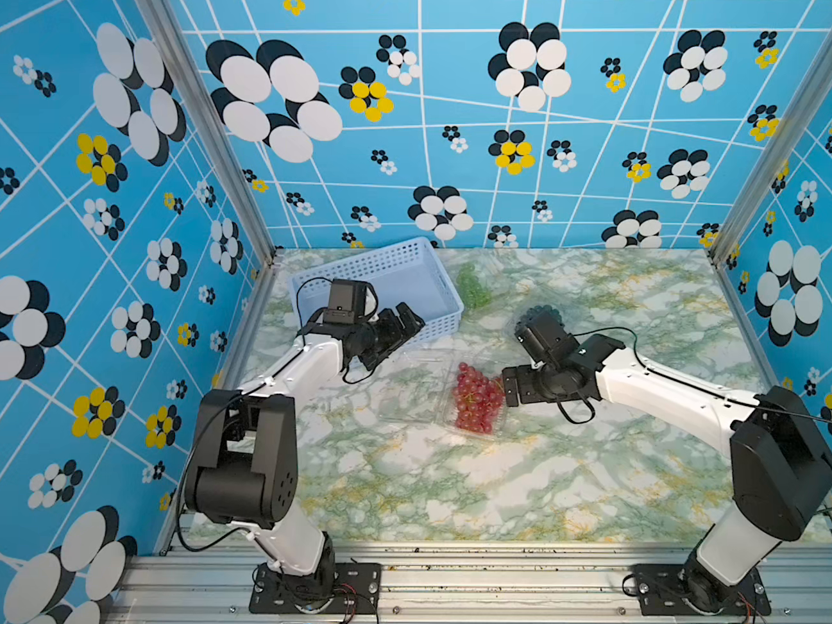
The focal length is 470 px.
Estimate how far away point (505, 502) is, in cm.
84.3
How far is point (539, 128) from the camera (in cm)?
100.2
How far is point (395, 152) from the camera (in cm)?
105.3
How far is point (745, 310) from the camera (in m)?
1.165
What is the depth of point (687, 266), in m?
1.202
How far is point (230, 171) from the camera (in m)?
1.043
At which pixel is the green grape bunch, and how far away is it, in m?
(471, 290), 1.126 m
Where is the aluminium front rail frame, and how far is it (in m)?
(437, 603), 0.742 m
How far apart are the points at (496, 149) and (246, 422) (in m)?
0.776
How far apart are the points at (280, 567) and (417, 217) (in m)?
0.811
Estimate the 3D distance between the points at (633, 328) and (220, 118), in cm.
100.1
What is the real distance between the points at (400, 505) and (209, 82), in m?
0.879
